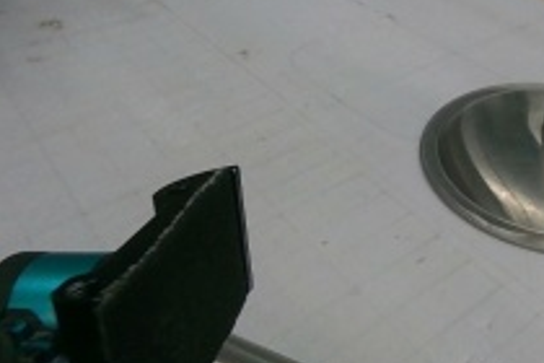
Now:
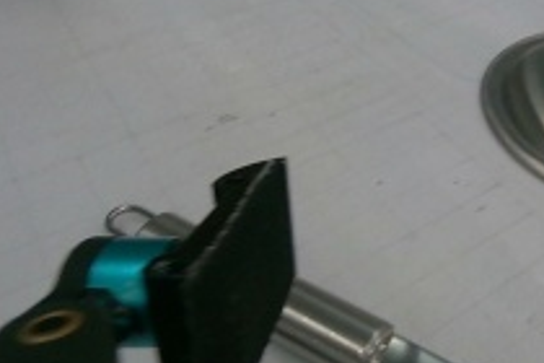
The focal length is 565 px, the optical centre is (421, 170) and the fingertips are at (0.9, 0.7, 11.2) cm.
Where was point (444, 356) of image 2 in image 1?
out of view
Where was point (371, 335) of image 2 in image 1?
out of view
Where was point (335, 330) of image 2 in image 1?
out of view
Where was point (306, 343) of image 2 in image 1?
out of view
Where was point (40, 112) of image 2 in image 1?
out of view
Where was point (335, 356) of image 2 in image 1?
out of view
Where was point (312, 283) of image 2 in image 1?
[256, 344]
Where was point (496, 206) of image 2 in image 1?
[435, 256]
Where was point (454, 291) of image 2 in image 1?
[396, 341]
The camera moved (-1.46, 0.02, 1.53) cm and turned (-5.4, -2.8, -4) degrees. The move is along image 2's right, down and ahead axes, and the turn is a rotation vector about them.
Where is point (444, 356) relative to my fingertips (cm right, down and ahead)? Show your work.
Same point in image 1: out of view, so can't triangulate
Estimated depth ≈ 18.6 cm
Right of the camera = (x - centre x) × depth / focal length = (444 - 421) × 18.6 / 565 = 0.8 cm
Down from the camera = (y - centre y) × depth / focal length = (356 - 170) × 18.6 / 565 = 6.1 cm
Offset = (right, down, depth) - fingertips = (0.8, 6.1, 18.6) - (0.9, 0.7, 11.2) = (-0.1, 5.4, 7.4) cm
Would the fingertips close on that exact spot? no
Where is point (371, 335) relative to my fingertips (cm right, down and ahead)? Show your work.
Same point in image 1: out of view, so can't triangulate
Estimated depth ≈ 17.4 cm
Right of the camera = (x - centre x) × depth / focal length = (371 - 421) × 17.4 / 565 = -1.5 cm
Down from the camera = (y - centre y) × depth / focal length = (335 - 170) × 17.4 / 565 = 5.1 cm
Offset = (right, down, depth) - fingertips = (-1.5, 5.1, 17.4) - (0.9, 0.7, 11.2) = (-2.4, 4.4, 6.2) cm
Would the fingertips close on that exact spot? no
